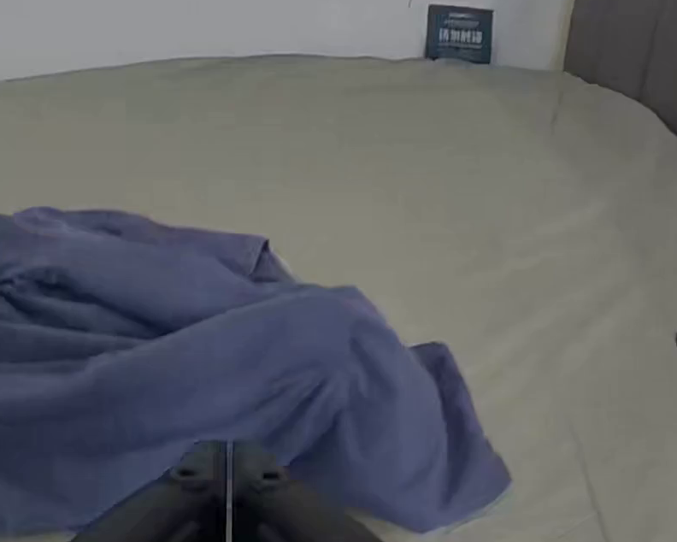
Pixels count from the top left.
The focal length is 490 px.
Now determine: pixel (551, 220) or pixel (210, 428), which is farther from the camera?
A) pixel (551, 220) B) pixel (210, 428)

A

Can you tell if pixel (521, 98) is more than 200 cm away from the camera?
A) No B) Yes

A

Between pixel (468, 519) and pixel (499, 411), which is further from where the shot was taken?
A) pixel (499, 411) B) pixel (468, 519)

A

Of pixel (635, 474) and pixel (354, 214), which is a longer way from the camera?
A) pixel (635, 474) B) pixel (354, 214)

B

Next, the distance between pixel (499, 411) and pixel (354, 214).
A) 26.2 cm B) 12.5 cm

A

